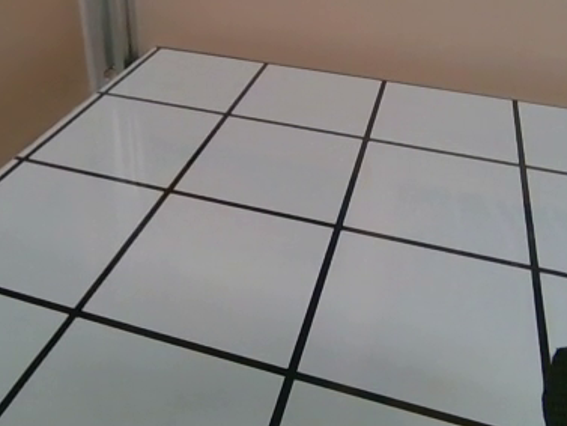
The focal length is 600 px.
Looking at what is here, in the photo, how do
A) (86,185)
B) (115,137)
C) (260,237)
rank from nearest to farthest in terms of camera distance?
1. (260,237)
2. (86,185)
3. (115,137)

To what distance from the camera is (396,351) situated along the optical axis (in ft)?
0.854

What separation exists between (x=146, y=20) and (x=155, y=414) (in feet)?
1.290

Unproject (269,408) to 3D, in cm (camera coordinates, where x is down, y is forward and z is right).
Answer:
(7.4, 23.4, -0.5)

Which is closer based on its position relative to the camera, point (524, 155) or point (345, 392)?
point (345, 392)

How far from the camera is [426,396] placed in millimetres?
243

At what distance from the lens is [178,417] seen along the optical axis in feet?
0.750

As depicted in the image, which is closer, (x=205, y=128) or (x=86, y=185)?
(x=86, y=185)

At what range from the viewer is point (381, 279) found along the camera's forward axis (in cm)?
29.5

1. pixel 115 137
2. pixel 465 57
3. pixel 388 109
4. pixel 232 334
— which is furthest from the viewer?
pixel 465 57

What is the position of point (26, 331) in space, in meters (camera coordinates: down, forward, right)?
(0.051, 0.255, -0.111)

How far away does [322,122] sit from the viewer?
41.9cm

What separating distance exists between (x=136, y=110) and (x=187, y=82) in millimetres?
60

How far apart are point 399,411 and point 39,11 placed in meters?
0.378

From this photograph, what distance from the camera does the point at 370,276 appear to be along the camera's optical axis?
0.971 ft

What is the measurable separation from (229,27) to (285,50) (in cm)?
5.3

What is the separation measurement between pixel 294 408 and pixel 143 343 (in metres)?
0.069

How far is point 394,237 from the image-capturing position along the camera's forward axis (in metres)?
0.322

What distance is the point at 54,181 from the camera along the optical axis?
0.346 m

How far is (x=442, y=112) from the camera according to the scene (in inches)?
17.34

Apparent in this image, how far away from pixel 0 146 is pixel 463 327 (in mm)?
343

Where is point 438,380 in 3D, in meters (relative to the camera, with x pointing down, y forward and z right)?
(0.067, 0.250, 0.062)

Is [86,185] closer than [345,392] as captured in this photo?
No
